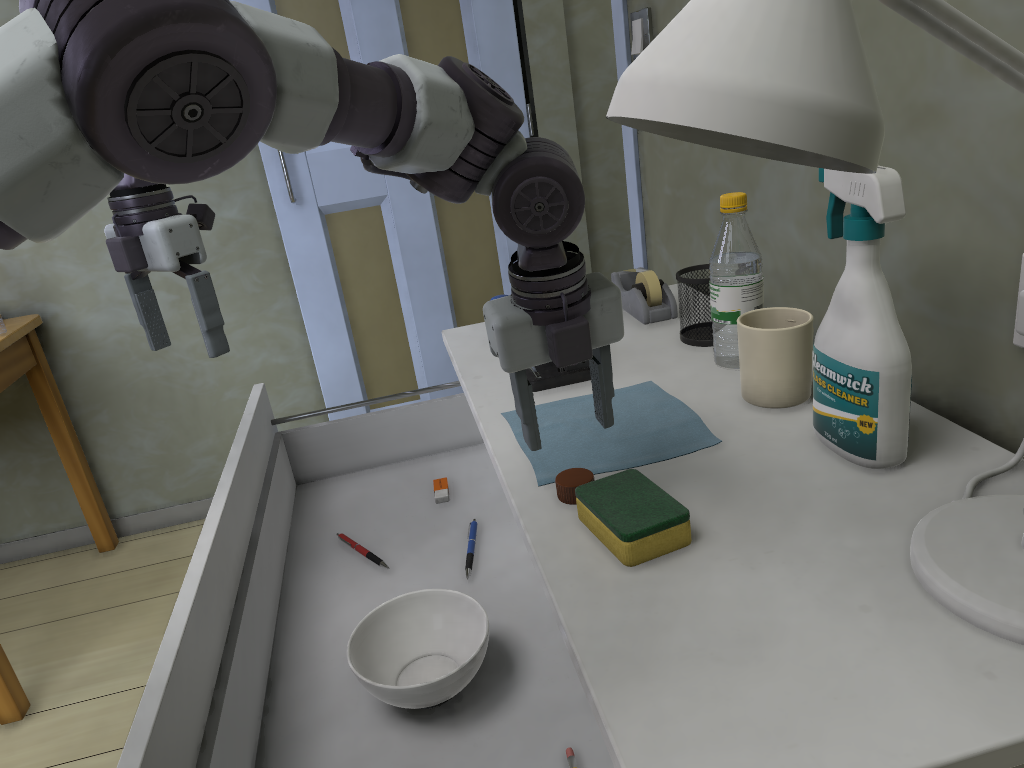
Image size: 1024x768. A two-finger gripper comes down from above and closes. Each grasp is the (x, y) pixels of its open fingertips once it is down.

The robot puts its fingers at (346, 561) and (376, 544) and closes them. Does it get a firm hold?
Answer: Yes

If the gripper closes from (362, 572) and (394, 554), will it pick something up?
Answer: No

